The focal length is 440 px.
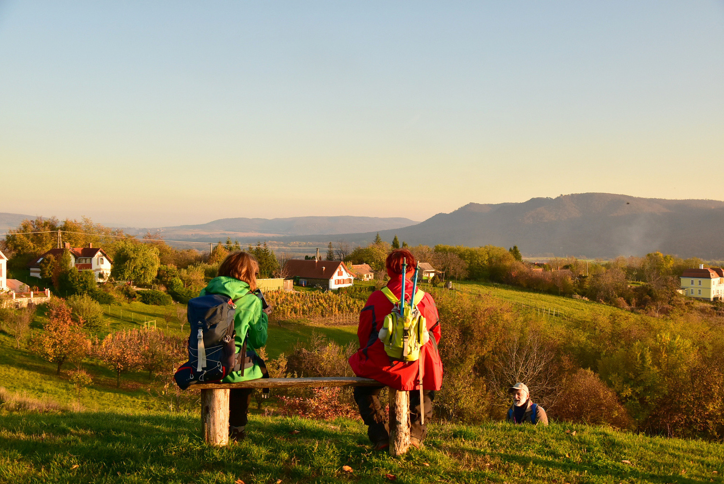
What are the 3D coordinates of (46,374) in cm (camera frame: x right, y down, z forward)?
(-1809, 761, 2548)

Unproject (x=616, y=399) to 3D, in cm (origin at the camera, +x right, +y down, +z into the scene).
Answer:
(1469, 905, 2558)

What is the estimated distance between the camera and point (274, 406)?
74.1 feet

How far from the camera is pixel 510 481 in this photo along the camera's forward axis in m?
4.21

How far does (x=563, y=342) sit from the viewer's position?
112 ft

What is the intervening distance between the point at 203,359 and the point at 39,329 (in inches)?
1356

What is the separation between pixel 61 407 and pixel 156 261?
41974 mm

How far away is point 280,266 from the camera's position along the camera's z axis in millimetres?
70062

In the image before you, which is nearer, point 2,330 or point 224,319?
point 224,319

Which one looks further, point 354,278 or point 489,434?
point 354,278

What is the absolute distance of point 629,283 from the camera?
74938mm

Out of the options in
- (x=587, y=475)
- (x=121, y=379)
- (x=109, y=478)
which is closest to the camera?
(x=109, y=478)

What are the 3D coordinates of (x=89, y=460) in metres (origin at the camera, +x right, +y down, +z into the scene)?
(-2.56, 2.05, 4.16)

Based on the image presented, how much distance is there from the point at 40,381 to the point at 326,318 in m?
24.8

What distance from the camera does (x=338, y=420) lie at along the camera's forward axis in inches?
266

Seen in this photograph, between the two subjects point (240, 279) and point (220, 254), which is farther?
point (220, 254)

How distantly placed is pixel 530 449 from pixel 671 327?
120 feet

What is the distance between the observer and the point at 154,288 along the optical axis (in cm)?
4709

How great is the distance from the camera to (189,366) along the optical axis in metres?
4.22

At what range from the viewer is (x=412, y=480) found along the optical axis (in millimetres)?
4047

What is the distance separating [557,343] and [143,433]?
3351cm

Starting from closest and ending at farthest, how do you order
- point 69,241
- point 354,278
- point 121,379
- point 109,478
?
point 109,478
point 121,379
point 69,241
point 354,278

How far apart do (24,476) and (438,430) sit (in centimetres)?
444
